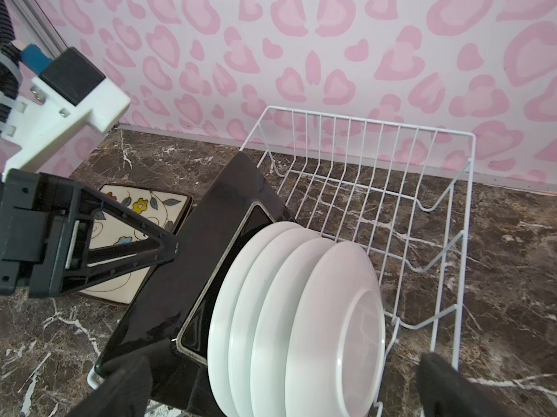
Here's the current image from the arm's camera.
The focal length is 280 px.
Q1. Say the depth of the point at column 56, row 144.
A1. 18.5 centimeters

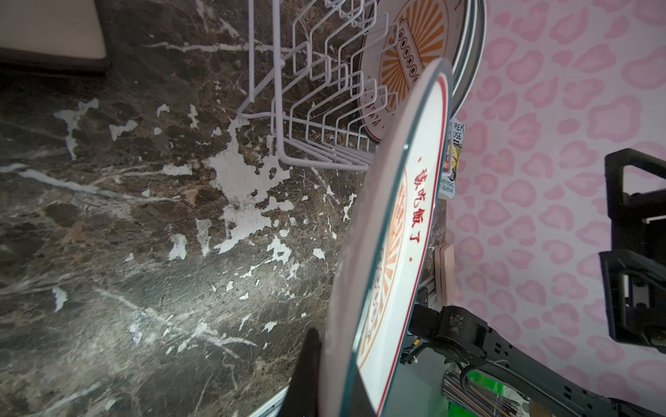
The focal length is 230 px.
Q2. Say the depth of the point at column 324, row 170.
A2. 34.3 centimeters

